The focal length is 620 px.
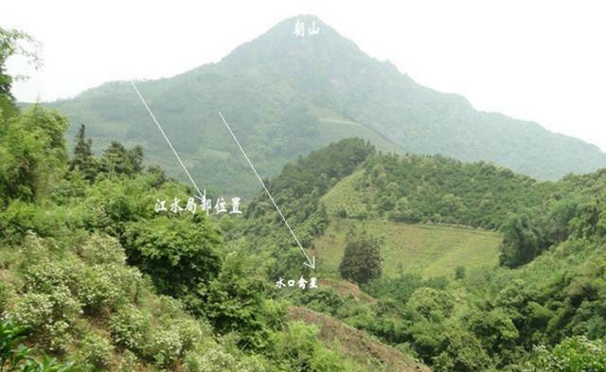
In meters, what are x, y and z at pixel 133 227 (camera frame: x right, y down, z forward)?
(-3.00, 0.74, 10.98)

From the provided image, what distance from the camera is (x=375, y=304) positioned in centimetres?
3003

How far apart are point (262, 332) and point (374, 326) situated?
1699 cm

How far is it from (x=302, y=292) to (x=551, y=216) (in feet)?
71.8

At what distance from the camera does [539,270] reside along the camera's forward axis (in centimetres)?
3659

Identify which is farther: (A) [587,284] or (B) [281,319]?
(A) [587,284]

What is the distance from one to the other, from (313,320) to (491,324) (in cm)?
965

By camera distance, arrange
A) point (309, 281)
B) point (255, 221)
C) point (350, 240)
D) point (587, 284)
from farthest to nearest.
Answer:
point (255, 221) → point (350, 240) → point (309, 281) → point (587, 284)

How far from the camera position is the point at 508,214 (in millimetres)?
50031

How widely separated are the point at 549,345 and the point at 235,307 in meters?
17.5

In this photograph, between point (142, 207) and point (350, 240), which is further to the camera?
point (350, 240)

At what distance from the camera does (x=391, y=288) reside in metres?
38.8

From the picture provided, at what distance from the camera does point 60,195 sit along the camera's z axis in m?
13.1

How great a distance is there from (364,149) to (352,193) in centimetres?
1051

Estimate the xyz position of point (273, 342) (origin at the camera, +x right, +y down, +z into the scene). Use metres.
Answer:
(-0.57, 2.97, 11.81)

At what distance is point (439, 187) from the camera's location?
60.0 m

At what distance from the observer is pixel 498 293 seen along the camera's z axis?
1101 inches

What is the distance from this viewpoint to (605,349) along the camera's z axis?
1045cm

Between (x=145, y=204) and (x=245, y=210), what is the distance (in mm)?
58145

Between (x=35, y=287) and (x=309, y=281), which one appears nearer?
(x=35, y=287)

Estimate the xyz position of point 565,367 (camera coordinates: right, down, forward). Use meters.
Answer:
(4.36, 3.02, 10.32)

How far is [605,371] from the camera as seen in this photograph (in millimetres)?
9570

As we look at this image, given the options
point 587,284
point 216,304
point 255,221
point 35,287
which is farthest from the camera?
point 255,221
